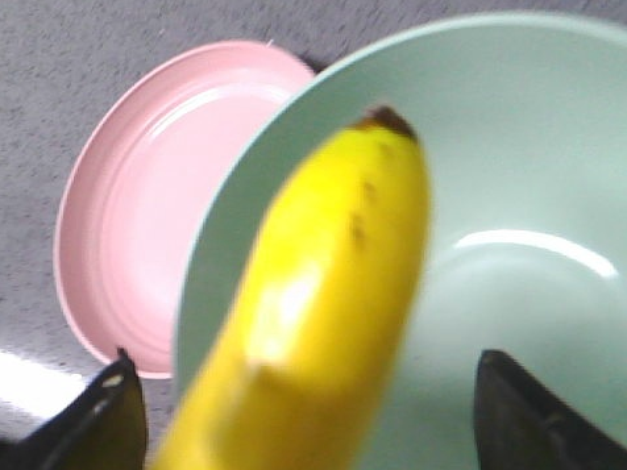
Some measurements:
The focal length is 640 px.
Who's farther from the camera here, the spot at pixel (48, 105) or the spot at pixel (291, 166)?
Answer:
The spot at pixel (48, 105).
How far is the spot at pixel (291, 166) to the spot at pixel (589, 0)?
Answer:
171 mm.
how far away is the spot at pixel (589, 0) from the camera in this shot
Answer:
312 mm.
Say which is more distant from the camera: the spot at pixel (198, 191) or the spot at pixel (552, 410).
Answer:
The spot at pixel (198, 191).
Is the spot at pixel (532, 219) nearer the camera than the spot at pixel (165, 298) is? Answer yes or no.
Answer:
Yes.
